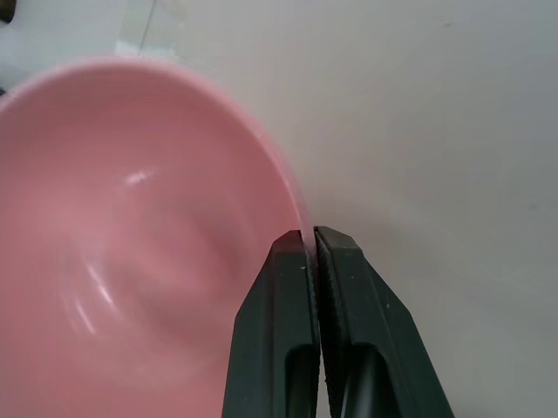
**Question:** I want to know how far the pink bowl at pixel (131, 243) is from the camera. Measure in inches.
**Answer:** Around 5.8 in.

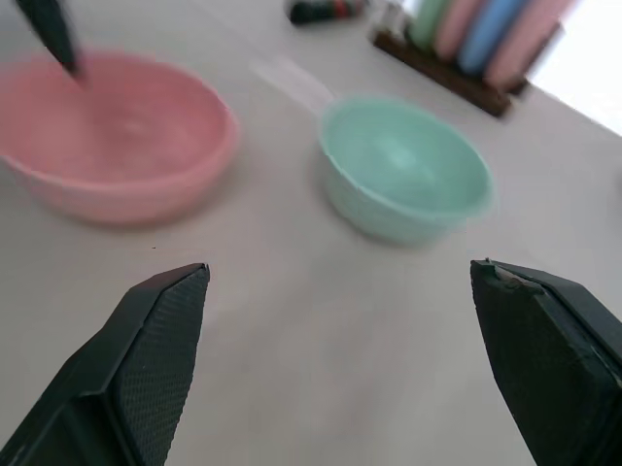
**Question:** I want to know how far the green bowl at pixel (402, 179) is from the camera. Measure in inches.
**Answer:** Around 13.2 in.

